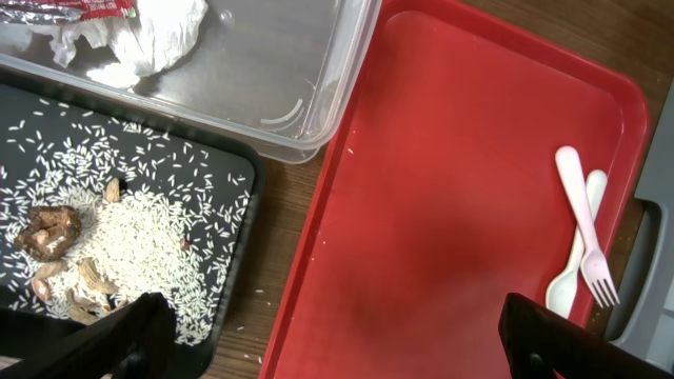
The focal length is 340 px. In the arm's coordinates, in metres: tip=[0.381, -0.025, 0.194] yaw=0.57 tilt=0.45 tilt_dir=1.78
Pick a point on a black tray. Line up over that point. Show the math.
Black tray: pixel (28, 331)
Where the gripper would land: (297, 219)
Offset right in the image ≈ -0.202 m
Offset up in the image ≈ -0.082 m
Image right, in the arm's axes = (cos(yaw), sin(yaw)) = (cos(0.57), sin(0.57)) = (0.842, 0.540)
Image up, in the arm's axes = (-sin(yaw), cos(yaw)) = (-0.540, 0.842)
Move = offset right * image right + offset up * image up = -0.202 * (0.842, 0.540) + (-0.082) * (-0.540, 0.842) = (-0.126, -0.178) m
Target = tip + move = (0.381, -0.025) + (-0.126, -0.178) = (0.255, -0.203) m
Distance to move = sqrt((-0.126)^2 + (-0.178)^2) = 0.218 m
Already lined up (within 0.02 m)? 0.218 >= 0.02, so no
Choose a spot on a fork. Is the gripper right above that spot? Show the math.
Fork: pixel (597, 278)
Where the gripper would land: (297, 219)
Offset right in the image ≈ 0.292 m
Offset up in the image ≈ -0.059 m
Image right, in the arm's axes = (cos(yaw), sin(yaw)) = (cos(0.57), sin(0.57)) = (0.842, 0.540)
Image up, in the arm's axes = (-sin(yaw), cos(yaw)) = (-0.540, 0.842)
Move = offset right * image right + offset up * image up = 0.292 * (0.842, 0.540) + (-0.059) * (-0.540, 0.842) = (0.278, 0.108) m
Target = tip + move = (0.381, -0.025) + (0.278, 0.108) = (0.659, 0.083) m
Distance to move = sqrt(0.278^2 + 0.108^2) = 0.298 m
Lined up (within 0.02 m)? 0.298 >= 0.02, so no
